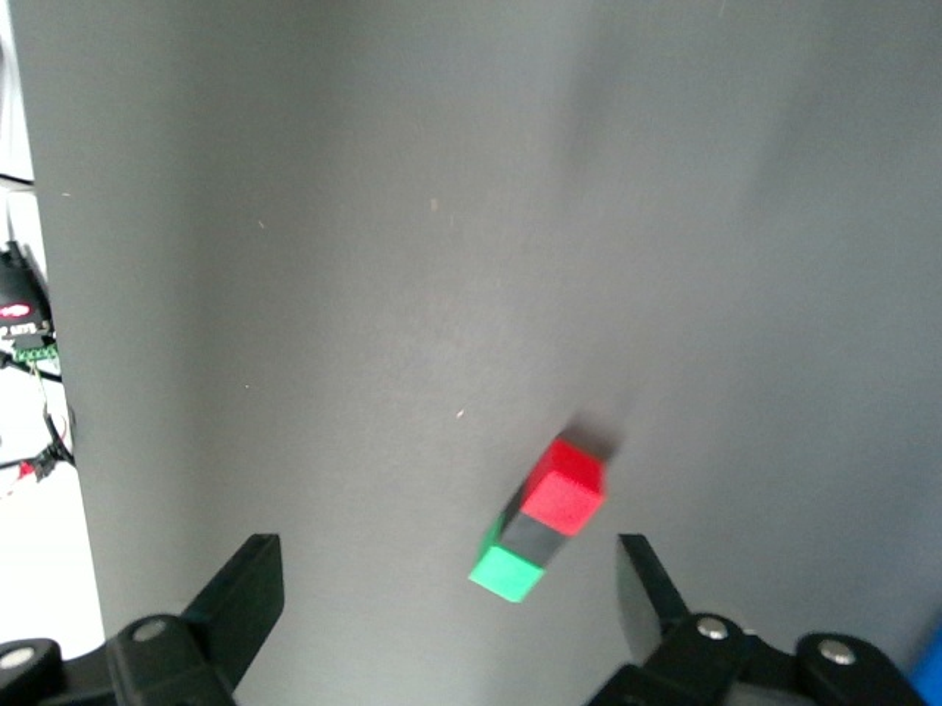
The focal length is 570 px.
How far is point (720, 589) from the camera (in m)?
0.373
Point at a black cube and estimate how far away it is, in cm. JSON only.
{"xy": [536, 533], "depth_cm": 34.7}
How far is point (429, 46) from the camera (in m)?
0.285
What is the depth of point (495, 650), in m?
0.433
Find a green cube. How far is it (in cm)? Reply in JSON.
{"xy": [504, 571], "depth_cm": 36.4}
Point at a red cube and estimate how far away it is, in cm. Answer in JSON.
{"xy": [562, 489], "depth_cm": 33.0}
